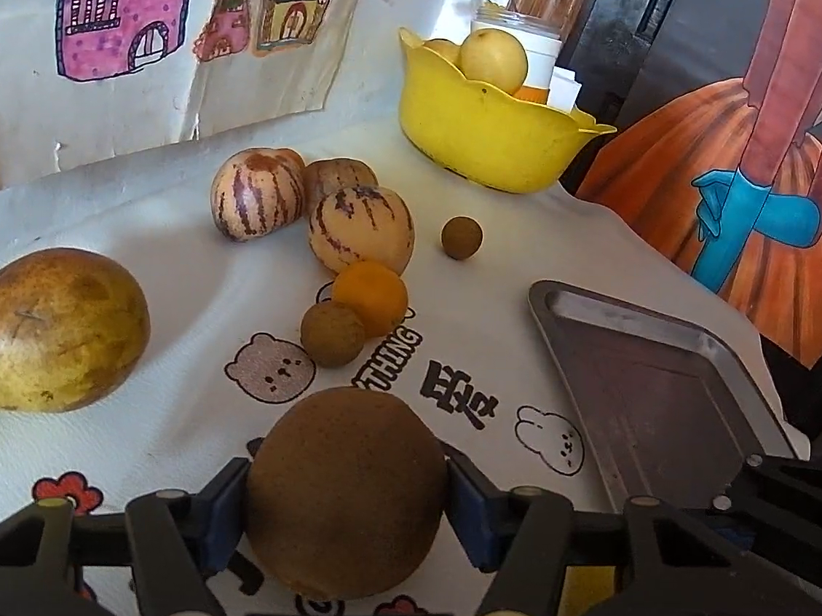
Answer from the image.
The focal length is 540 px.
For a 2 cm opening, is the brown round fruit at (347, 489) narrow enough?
No.
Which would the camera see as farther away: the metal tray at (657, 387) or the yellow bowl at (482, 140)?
The yellow bowl.
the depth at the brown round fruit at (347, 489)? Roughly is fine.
12 cm.
